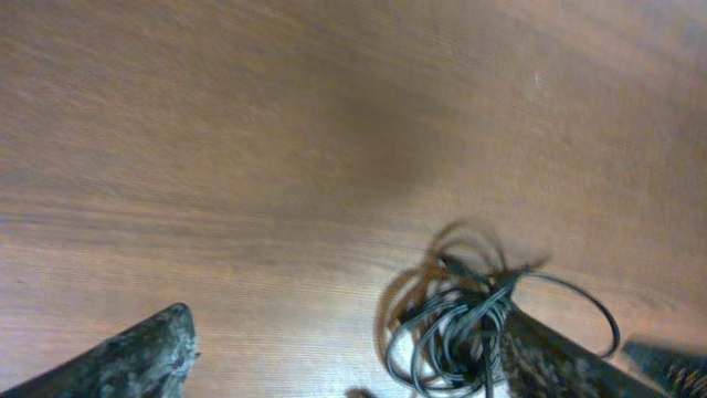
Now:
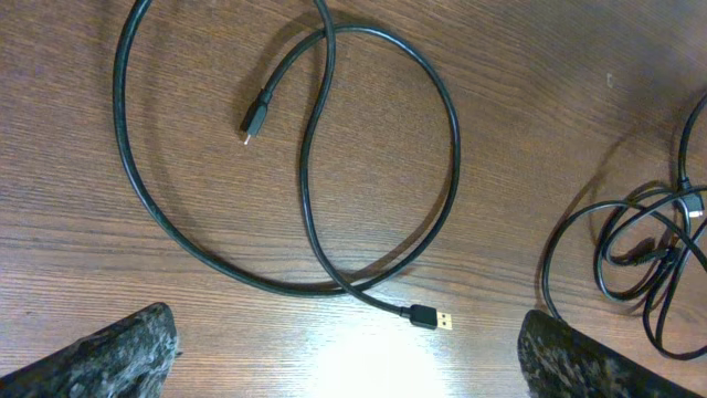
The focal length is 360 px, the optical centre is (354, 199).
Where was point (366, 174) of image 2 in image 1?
[321, 160]
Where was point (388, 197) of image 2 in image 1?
[343, 181]
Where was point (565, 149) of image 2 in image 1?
[505, 140]
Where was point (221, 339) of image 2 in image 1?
[194, 312]
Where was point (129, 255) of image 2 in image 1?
[110, 230]
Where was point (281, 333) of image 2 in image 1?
[250, 307]
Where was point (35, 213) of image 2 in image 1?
[29, 192]
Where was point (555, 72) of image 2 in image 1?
[486, 73]
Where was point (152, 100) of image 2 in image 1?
[133, 96]
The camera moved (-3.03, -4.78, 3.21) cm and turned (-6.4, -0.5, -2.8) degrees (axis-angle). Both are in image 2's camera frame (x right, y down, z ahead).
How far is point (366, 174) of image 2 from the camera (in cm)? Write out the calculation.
Match in image 1: (321, 160)
Lens distortion: small
With the camera's turn undone = (321, 160) rotated by (6.4, 0.5, 2.8) degrees = (327, 117)
Shift in y = 117 - 174 = -57 px
Pixels from centre = 117 - 199 = -82 px
Depth = (focal length × move down - pixels from centre × move ahead) / shift = (360 × (-4.78) - (-82) × 3.21) / (-57) = (-1720.8 - (-263.22)) / (-57) = -1457.58 / (-57) = 25.6 cm
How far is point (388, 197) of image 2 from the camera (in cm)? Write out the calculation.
Match in image 1: (343, 181)
Lens distortion: small
With the camera's turn undone = (343, 181) rotated by (6.4, 0.5, 2.8) degrees = (348, 140)
Shift in y = 140 - 197 = -57 px
Pixels from centre = 140 - 199 = -59 px
Depth = (focal length × move down - pixels from centre × move ahead) / shift = (360 × (-4.78) - (-59) × 3.21) / (-57) = (-1720.8 - (-189.39)) / (-57) = -1531.41 / (-57) = 26.9 cm
